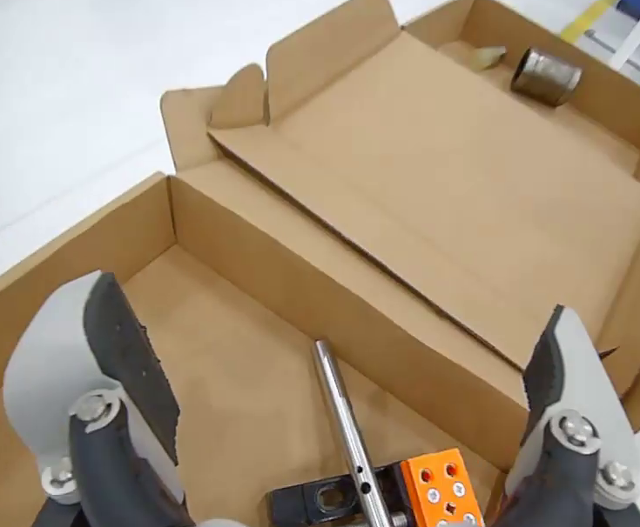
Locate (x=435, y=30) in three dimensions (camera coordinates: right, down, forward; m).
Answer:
(0.144, -0.290, 0.522)

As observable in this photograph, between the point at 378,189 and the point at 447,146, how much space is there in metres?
0.09

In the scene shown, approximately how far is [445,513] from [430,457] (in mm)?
27

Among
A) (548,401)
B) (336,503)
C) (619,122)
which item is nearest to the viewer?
(548,401)

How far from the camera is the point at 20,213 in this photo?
1.12 meters

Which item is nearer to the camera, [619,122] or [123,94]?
[619,122]

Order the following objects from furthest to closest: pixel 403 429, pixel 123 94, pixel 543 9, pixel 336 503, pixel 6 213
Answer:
1. pixel 543 9
2. pixel 123 94
3. pixel 6 213
4. pixel 403 429
5. pixel 336 503

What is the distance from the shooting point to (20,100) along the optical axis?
4.367ft

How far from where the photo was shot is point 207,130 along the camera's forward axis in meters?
0.29

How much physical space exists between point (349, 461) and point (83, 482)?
0.616ft

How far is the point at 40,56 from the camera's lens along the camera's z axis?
1.45 metres

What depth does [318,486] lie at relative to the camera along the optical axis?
0.22m

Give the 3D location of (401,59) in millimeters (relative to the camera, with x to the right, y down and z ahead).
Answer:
(80, -199, 413)

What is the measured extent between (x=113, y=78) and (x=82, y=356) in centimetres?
166.5

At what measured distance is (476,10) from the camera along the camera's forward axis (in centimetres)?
57.4

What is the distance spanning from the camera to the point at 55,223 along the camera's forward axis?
1124 mm

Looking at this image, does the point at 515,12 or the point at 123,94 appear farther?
the point at 123,94

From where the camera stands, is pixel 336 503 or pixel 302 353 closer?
pixel 336 503

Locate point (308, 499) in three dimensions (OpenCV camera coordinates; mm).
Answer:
(-6, 127, 216)

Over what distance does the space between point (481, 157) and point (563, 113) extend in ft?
0.92

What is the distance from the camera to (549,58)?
516 mm

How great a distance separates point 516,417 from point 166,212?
10.00 inches

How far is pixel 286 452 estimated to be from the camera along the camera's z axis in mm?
247
